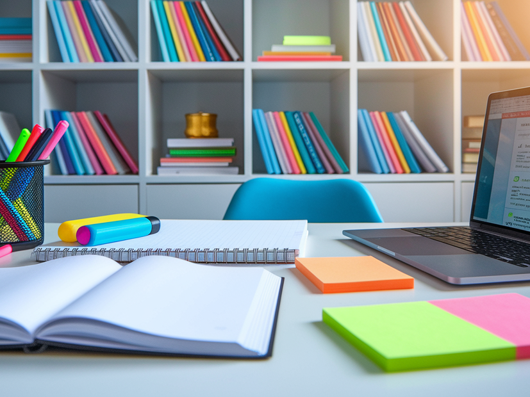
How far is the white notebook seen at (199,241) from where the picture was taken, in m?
Roughly 0.591 m.

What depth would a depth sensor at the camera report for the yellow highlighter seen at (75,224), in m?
Roughly 0.611 m.

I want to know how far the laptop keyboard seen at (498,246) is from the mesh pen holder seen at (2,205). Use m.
Roughly 0.546 m.

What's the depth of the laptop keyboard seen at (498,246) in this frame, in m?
Roughly 0.594 m.

